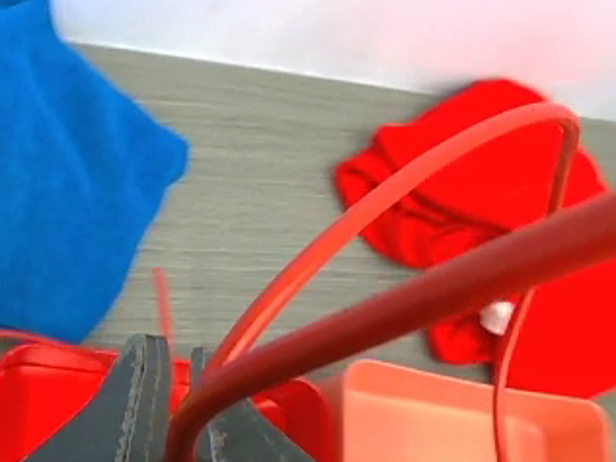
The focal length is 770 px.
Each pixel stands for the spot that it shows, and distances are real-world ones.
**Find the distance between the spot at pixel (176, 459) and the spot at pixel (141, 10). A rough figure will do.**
Around 45 cm, point to point.

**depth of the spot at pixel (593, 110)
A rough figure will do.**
Its depth is about 69 cm.

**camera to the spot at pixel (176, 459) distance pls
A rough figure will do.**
9 cm from the camera.

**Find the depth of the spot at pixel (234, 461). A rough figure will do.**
Close to 8 cm.

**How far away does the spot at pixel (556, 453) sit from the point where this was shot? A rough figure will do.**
I'd say 52 cm.

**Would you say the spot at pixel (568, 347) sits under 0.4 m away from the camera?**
no

